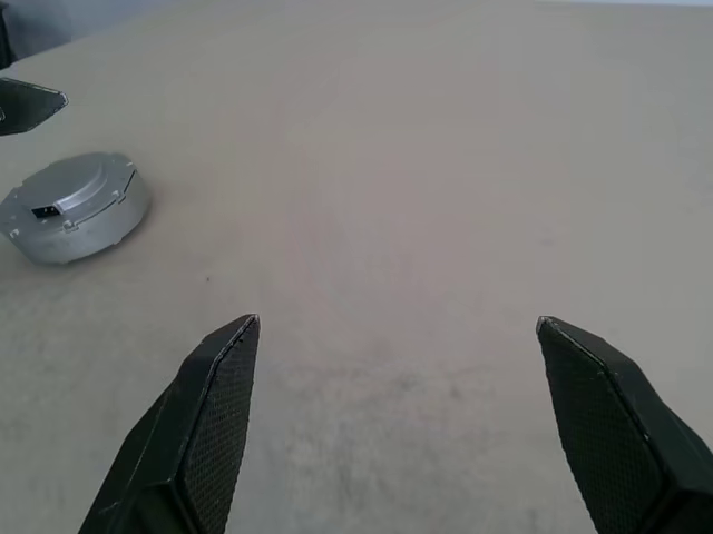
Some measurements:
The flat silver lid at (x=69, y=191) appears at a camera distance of 11 inches.
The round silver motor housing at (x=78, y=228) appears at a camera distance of 11 inches.
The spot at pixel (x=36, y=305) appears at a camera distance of 11 inches.
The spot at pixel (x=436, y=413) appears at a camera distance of 7 inches.
